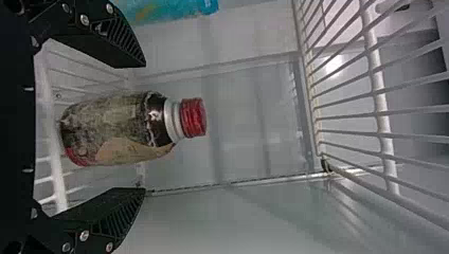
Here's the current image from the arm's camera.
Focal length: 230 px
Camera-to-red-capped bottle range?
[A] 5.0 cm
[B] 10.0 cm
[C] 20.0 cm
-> C
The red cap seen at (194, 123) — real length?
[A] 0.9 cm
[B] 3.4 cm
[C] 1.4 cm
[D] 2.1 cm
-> B
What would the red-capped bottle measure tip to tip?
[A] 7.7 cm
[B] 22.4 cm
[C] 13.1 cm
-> C
